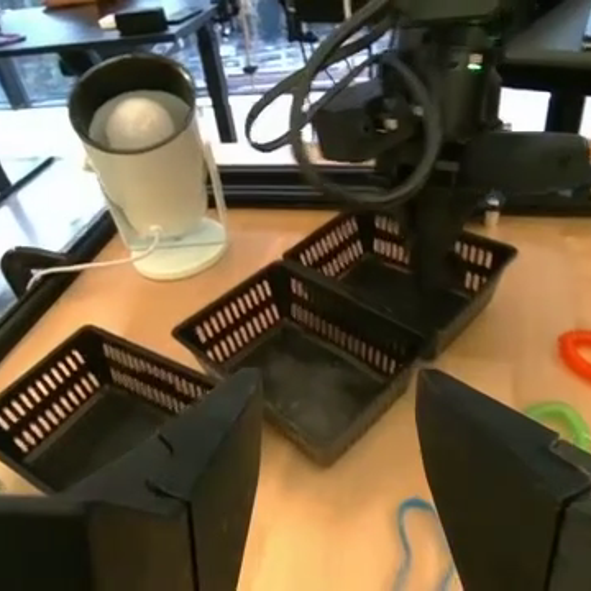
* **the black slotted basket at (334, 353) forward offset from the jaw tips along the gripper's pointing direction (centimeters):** 29
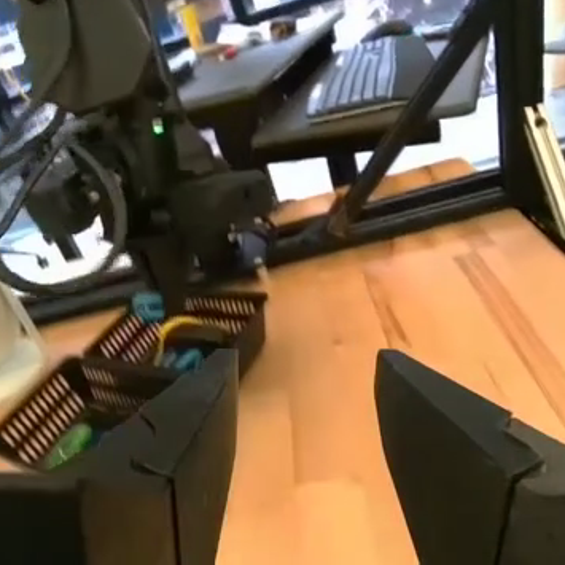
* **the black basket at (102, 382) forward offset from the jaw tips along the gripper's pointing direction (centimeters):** 33
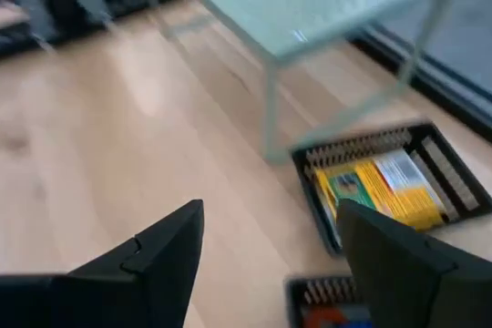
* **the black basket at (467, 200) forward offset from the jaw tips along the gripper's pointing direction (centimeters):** 15
